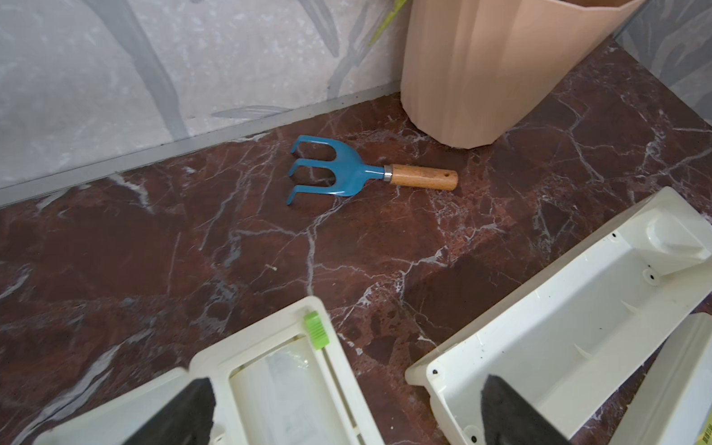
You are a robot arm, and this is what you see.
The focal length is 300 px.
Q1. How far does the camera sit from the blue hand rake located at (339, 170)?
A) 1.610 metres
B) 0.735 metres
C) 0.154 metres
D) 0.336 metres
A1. D

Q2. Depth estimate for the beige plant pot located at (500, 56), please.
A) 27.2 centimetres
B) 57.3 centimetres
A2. A

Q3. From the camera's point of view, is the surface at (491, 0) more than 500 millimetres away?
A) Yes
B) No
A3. B

